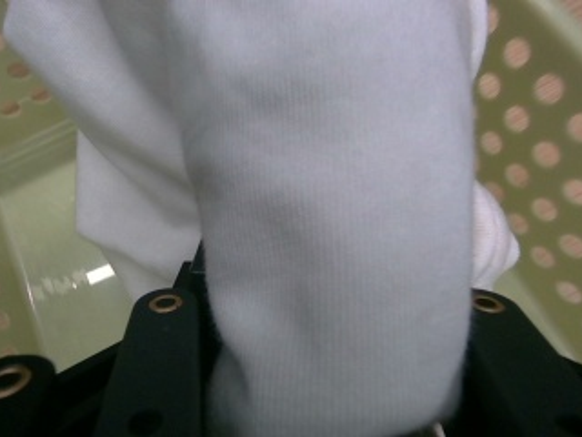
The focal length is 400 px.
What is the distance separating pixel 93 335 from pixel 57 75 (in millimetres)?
110

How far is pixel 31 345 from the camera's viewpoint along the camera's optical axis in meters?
0.153

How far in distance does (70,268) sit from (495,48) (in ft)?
0.612

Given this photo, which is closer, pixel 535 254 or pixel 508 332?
pixel 508 332

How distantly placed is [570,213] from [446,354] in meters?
0.105

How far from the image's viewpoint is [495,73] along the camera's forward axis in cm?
14.0

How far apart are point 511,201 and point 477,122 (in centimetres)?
3.3

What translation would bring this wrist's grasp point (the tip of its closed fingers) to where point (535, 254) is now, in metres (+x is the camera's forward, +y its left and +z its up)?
(0.045, -0.093, -0.006)

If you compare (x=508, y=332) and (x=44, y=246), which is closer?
(x=508, y=332)

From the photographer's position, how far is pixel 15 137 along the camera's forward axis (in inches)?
7.04

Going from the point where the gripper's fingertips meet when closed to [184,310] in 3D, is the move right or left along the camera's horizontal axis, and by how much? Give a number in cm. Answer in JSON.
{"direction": "left", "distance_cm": 2.2}

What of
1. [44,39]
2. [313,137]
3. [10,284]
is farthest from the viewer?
[10,284]

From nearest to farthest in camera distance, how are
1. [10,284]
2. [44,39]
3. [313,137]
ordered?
[313,137] < [44,39] < [10,284]

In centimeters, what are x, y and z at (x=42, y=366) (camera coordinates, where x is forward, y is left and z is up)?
(6.1, 4.1, -2.4)

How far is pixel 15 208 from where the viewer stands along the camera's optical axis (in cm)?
17.5

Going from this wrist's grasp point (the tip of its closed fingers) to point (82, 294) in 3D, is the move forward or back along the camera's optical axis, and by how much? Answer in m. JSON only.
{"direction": "forward", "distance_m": 0.052}

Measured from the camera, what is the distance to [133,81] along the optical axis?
96 mm

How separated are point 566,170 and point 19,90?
213 millimetres

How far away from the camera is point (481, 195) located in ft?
0.430

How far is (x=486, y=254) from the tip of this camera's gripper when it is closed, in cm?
5.6

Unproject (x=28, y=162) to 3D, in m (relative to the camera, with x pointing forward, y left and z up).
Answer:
(0.181, 0.127, 0.027)

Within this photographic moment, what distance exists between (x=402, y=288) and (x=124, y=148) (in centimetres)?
8.1

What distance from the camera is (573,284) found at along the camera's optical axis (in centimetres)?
15.0

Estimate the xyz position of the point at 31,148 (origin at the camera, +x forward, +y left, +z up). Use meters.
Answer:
(0.183, 0.127, 0.034)

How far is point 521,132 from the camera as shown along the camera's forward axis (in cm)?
14.1

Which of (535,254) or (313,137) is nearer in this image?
(313,137)

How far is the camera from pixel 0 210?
174 millimetres
